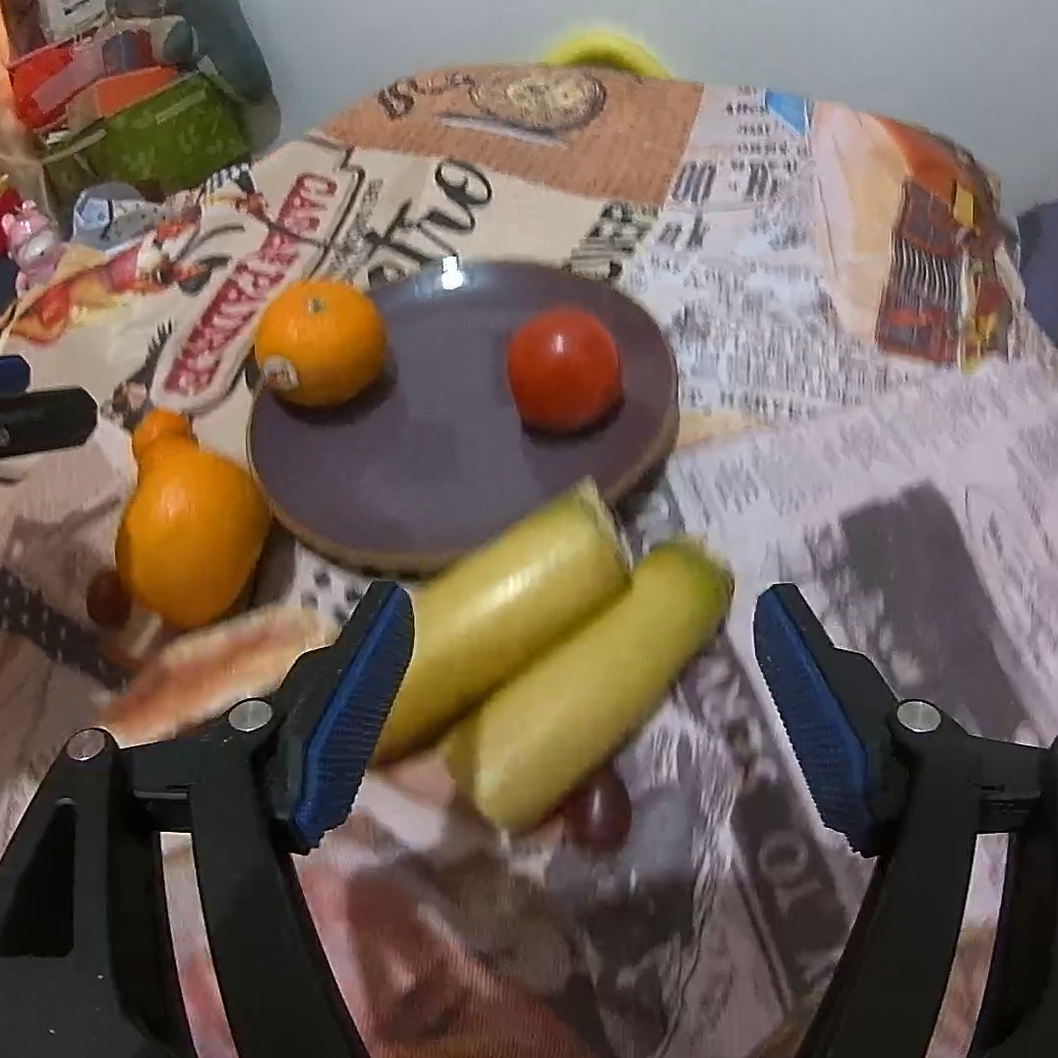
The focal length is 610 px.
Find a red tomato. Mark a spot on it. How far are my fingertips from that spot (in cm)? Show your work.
Where the fingertips would meet: at (585, 612), depth ≈ 12.9 cm
Red tomato: at (561, 359), depth ≈ 23.6 cm
Ahead = object depth - fingertip depth = 23.6 - 12.9 = 10.7 cm
Right of the fingertips ≈ -0.8 cm
Down from the fingertips ≈ -7.0 cm
Total distance = sqrt(ahead^2 + right^2 + down^2) = sqrt(10.7^2 + (-0.8)^2 + (-7.0)^2) = 12.8 cm
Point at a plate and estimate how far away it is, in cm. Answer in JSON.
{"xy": [398, 479], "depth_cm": 24.4}
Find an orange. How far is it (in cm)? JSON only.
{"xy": [322, 332], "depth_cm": 24.2}
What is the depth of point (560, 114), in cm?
50.4
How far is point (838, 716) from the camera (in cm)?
7.2
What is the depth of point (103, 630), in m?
0.19
